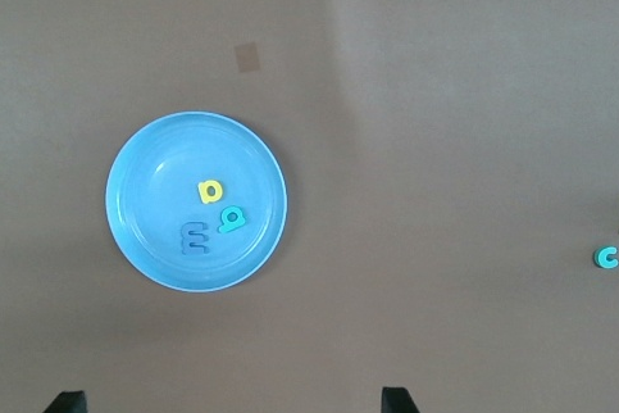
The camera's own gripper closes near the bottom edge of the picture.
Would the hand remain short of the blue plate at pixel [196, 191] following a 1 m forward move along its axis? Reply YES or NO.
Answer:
NO
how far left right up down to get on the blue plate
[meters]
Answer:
left: 0.070 m, up: 0.049 m
